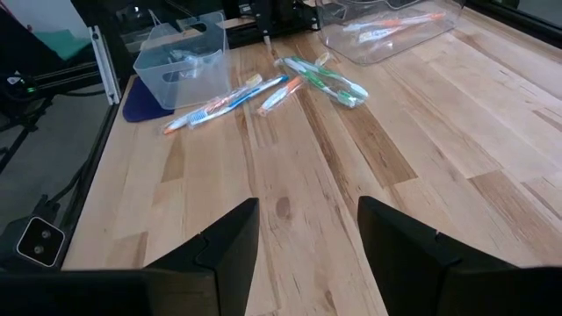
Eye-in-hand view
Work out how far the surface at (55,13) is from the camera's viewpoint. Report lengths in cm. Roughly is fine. 302 centimetres.
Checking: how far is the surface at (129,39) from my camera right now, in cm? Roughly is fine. 58 centimetres.
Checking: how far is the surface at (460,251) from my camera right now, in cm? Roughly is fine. 6 centimetres.
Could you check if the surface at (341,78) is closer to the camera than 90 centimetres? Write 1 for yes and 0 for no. 1
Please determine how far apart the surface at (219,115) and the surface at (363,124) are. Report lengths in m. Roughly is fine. 0.23 metres.
